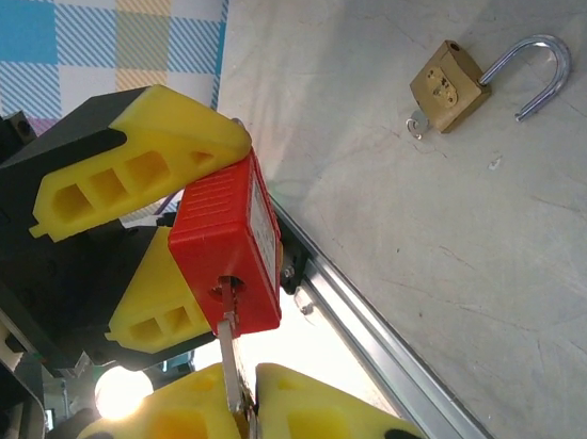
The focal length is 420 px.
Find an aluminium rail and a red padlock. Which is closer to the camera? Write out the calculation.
Aluminium rail: at (374, 334), depth: about 38.8 cm
Red padlock: at (224, 248), depth: about 10.2 cm
Depths: 10.2 < 38.8
Closer to the camera: red padlock
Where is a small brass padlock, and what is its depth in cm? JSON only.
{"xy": [450, 85], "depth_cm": 27.2}
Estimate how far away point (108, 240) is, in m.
0.183
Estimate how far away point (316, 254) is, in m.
0.470
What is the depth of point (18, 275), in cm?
13.5
